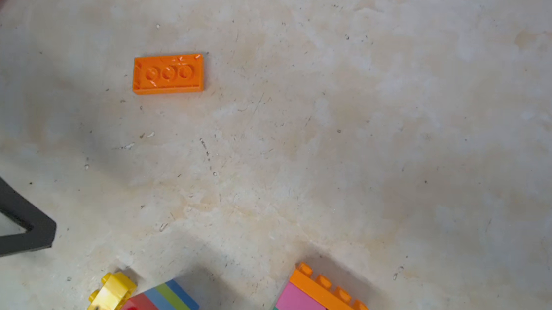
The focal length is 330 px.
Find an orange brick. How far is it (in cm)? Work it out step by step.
Position in the image: (160, 73)
Edges: (133, 75), (203, 72)
Size in pixels = sqrt((203 - 133)^2 + (75 - 72)^2) = 70 px
Actual size ≈ 6.5 cm
Distance from the camera = focal length * actual size / size in pixels = 330 * 6.5 / 70 = 30.6 cm
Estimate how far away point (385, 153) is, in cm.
27.9
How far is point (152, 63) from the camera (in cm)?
30.5
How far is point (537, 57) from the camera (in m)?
0.285
